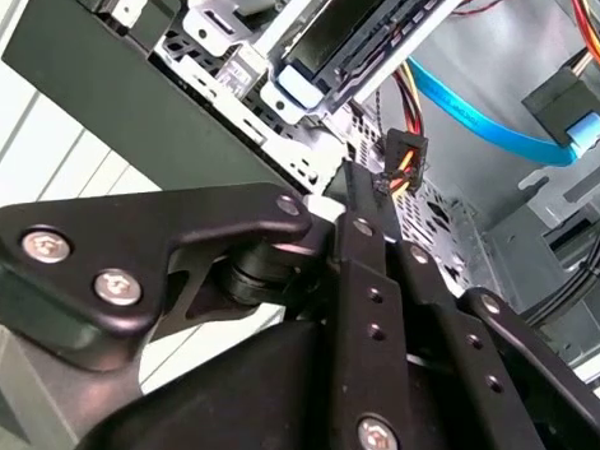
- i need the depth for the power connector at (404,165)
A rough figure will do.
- roughly 19 centimetres
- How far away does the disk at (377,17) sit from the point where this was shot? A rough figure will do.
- roughly 17 centimetres
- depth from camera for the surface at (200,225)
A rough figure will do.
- roughly 9 centimetres
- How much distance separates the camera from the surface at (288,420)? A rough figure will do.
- roughly 7 centimetres
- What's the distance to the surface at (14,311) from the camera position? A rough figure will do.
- roughly 7 centimetres
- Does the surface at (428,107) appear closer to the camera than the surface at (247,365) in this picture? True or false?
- false
